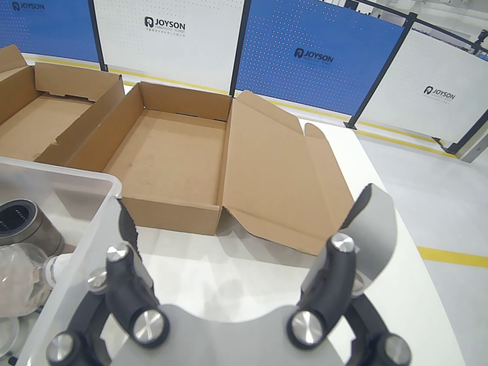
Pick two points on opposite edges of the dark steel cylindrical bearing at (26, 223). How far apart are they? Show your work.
Physical span ≈ 4.5 cm
Endpoints: (23, 243), (31, 201)
Span in pixels = √((31 - 23)² + (243 - 201)²) = 43 px
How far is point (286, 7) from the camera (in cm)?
176.3
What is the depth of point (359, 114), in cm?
233.7
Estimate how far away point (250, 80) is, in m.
2.266
